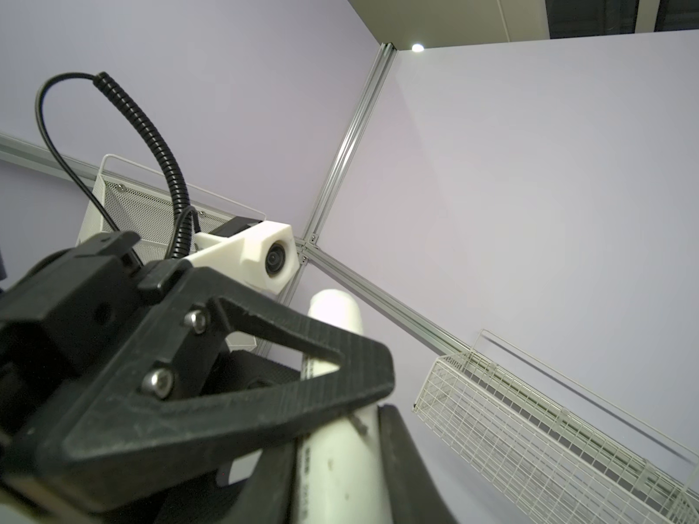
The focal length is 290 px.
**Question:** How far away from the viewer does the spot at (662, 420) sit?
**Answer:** roughly 394 millimeters

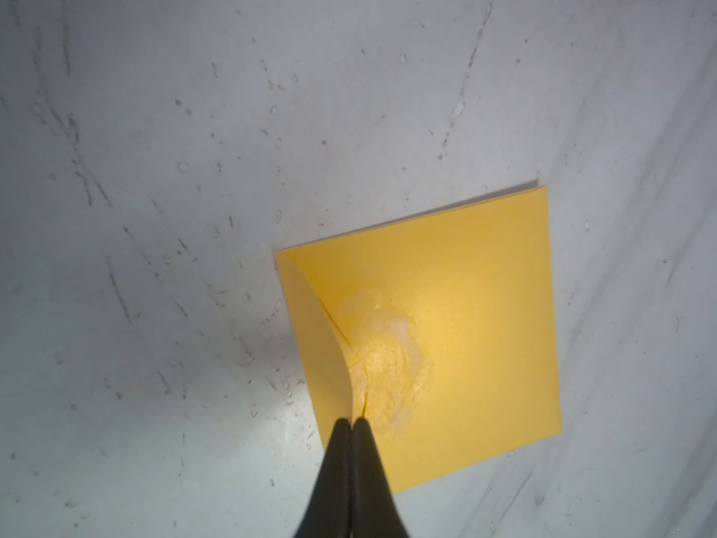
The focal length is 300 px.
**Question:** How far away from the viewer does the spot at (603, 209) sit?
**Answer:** roughly 135 millimeters

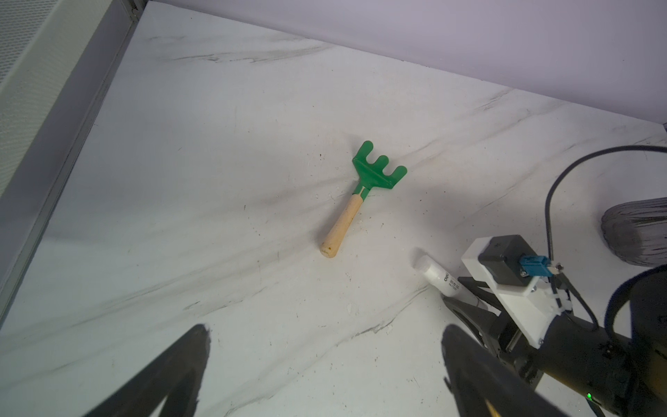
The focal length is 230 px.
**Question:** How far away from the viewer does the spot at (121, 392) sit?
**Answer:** roughly 63 millimeters

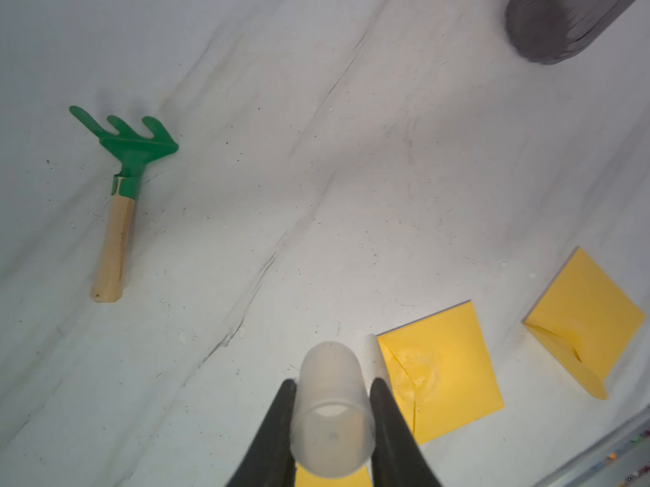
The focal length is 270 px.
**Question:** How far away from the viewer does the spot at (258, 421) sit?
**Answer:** roughly 268 millimeters

